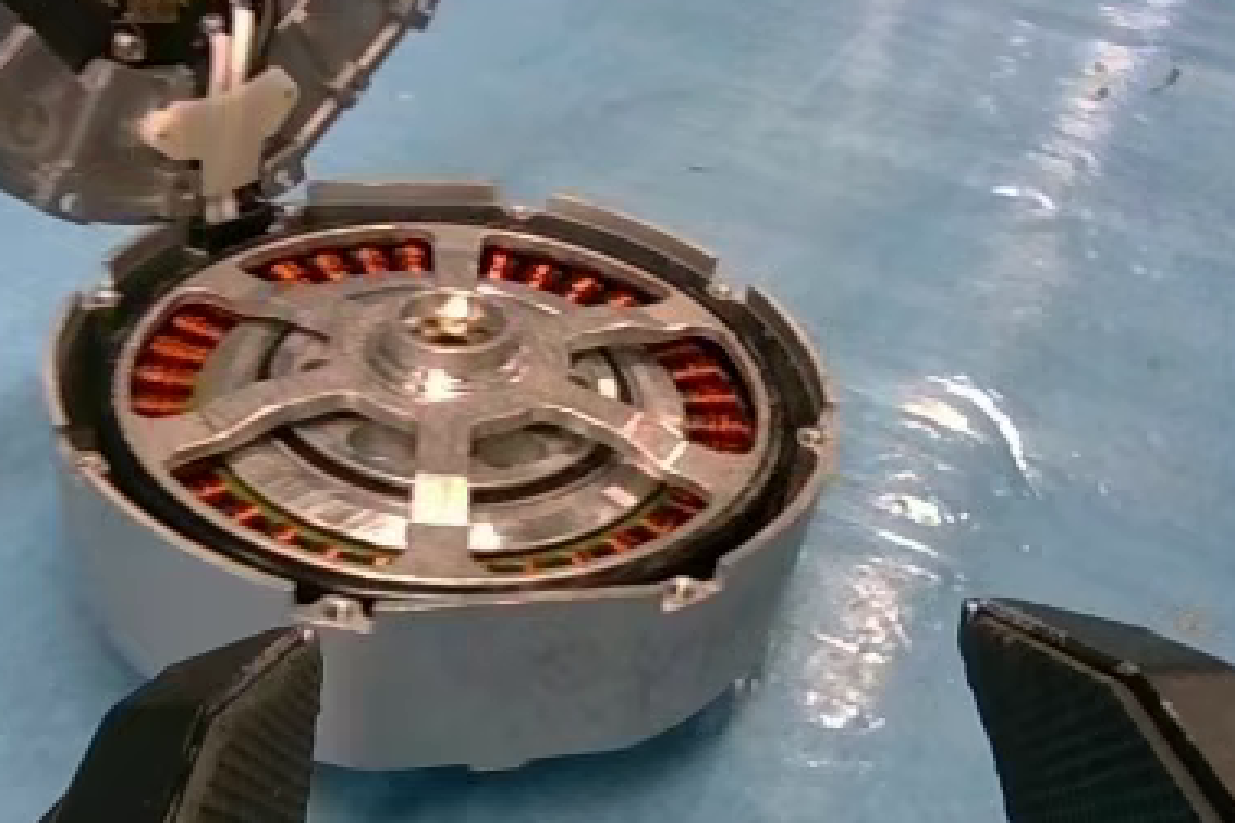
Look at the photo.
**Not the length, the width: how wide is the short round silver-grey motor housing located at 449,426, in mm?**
Something like 84 millimeters.

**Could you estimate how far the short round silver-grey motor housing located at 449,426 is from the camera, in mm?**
Close to 149 millimeters.

